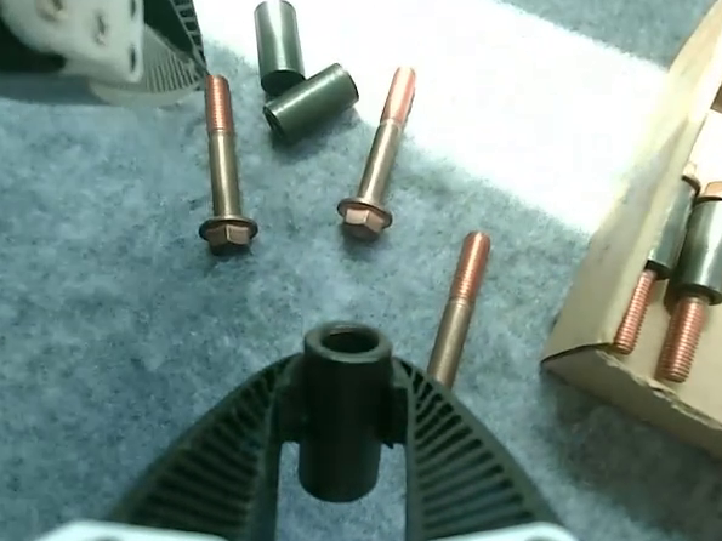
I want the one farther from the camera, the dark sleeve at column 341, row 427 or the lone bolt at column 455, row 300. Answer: lone bolt
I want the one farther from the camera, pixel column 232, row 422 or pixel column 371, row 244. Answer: pixel column 371, row 244
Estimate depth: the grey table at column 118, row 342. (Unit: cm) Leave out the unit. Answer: 19
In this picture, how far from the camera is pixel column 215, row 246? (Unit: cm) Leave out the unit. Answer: 20
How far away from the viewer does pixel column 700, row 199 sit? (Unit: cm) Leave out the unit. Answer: 19
